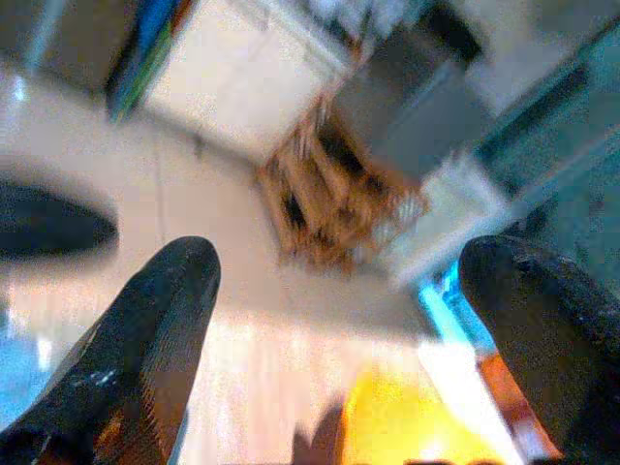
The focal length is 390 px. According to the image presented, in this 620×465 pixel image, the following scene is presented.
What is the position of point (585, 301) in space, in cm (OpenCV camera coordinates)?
(4.7, 1.3, 6.7)

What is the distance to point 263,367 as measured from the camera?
27.1 centimetres

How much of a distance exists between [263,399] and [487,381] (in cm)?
37.1

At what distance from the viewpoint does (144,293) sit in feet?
0.229

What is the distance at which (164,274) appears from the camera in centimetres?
7.6

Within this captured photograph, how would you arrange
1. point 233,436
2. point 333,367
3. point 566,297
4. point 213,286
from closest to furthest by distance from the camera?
point 566,297 → point 213,286 → point 233,436 → point 333,367

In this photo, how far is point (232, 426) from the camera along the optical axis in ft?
0.740

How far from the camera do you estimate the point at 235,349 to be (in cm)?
26.4

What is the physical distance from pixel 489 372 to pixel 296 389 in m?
0.339

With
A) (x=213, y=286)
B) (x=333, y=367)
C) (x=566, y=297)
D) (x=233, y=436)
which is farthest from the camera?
(x=333, y=367)

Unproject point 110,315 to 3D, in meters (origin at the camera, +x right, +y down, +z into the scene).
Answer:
(-0.033, 0.015, 0.065)

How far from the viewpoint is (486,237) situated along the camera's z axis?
9.5cm

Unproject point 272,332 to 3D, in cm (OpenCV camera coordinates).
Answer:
(-2.9, 8.1, 30.0)

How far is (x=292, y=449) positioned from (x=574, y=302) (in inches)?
8.85

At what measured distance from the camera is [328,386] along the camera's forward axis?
304mm

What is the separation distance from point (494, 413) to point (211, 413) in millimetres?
401

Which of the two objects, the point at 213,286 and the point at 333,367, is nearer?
the point at 213,286

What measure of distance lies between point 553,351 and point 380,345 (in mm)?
340

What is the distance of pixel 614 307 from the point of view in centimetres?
6.6

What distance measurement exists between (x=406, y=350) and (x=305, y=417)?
190 mm

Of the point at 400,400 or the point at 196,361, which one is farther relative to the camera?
the point at 400,400

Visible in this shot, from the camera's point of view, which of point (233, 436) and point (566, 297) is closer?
point (566, 297)

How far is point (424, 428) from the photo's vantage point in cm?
27.3
